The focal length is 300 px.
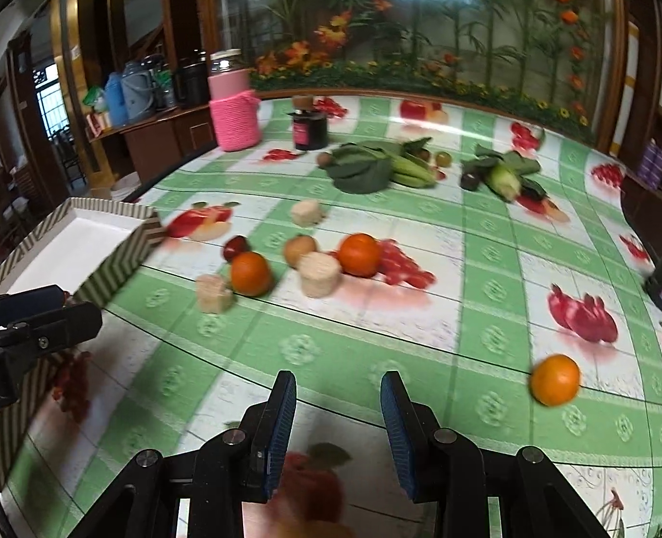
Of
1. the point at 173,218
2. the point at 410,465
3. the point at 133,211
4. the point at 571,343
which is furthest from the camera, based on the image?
the point at 173,218

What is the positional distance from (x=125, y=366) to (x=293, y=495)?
14.9cm

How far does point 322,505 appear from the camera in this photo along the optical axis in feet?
0.358

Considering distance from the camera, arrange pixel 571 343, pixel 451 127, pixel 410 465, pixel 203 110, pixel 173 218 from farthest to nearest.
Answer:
pixel 203 110
pixel 451 127
pixel 173 218
pixel 571 343
pixel 410 465

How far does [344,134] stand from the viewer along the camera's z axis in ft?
1.686

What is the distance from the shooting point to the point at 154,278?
9.44 inches

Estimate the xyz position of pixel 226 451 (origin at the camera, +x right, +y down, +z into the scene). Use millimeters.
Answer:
(-29, 48, 65)

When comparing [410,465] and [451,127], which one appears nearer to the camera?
[410,465]

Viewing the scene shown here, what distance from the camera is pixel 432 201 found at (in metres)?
0.317

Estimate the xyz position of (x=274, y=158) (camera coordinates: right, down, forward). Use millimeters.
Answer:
(-86, -172, 431)

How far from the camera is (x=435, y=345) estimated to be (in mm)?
180

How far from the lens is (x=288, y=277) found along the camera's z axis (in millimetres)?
231

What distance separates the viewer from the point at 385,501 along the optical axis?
109mm

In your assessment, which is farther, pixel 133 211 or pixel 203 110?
pixel 203 110

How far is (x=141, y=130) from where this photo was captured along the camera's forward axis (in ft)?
4.012

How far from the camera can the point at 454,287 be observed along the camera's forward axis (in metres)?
0.218

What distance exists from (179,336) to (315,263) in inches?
4.43

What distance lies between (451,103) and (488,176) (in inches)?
34.96

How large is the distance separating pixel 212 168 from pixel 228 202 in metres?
0.145

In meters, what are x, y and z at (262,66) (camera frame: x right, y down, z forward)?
(-0.321, -0.974, 1.144)

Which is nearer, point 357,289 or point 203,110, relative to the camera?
point 357,289

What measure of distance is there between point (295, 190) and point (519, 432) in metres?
0.321

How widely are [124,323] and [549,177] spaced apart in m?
0.634
